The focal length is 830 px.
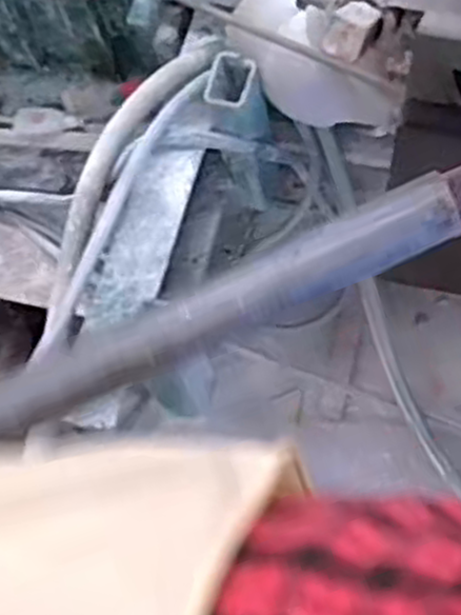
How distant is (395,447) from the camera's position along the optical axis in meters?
1.221

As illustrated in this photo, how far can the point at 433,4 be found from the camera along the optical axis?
0.435m

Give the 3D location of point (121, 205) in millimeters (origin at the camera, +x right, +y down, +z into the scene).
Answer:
(-103, -98, 809)

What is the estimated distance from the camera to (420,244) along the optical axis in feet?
0.947

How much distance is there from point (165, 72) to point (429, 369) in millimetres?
644

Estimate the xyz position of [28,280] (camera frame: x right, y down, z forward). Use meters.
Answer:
(-0.238, -0.033, 1.025)

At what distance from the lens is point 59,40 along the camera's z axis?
105.3 centimetres

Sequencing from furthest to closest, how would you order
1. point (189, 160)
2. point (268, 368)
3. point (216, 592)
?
point (268, 368) > point (189, 160) > point (216, 592)

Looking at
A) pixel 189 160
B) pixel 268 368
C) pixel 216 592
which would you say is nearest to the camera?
pixel 216 592

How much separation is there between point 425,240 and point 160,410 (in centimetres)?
59.5

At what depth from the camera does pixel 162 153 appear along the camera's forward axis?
2.678 feet

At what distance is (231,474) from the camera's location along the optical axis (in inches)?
9.20

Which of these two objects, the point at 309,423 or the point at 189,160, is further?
the point at 309,423

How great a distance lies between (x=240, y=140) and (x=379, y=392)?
21.20 inches

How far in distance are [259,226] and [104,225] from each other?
41.2cm

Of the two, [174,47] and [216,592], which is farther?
[174,47]

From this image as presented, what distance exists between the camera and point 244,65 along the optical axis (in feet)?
2.654

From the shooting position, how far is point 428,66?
0.360m

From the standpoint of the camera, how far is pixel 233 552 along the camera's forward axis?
20.8 centimetres

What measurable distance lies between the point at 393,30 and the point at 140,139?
39.5 cm

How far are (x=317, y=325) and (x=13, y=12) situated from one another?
2.029 feet

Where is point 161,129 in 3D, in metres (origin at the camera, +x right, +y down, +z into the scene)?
(-0.066, -0.174, 0.812)
